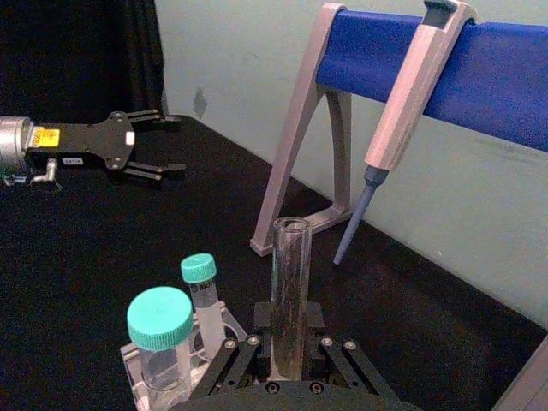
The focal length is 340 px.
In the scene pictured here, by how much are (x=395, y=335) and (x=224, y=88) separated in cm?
56.9

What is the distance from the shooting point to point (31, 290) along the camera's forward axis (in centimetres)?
34.3

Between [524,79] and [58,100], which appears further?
[58,100]

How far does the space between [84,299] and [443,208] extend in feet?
1.329

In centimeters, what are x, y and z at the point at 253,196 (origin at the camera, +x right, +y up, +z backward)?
(-3.0, 1.5, -53.3)

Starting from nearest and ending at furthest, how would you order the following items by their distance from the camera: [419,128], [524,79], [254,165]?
[524,79] < [419,128] < [254,165]

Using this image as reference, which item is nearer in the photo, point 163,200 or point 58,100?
point 163,200

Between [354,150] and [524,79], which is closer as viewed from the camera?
[524,79]

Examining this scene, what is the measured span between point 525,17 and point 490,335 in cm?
29.2

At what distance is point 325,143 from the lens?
0.518 metres

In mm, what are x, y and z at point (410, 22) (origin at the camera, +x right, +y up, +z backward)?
(108, 143, -260)

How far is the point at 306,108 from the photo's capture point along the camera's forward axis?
1.125 feet

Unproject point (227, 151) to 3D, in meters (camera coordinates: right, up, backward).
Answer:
(-0.090, 0.110, -0.678)

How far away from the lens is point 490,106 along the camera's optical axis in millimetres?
222

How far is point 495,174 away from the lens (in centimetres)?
34.2

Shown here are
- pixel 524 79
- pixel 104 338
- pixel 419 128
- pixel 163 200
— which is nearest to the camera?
pixel 524 79

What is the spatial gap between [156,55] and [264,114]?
1.483 ft

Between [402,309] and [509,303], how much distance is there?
125 millimetres

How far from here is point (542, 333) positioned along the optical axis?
333 mm

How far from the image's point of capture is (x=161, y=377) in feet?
0.635

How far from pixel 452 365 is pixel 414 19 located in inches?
11.59

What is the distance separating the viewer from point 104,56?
86.4cm

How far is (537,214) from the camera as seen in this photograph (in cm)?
32.3
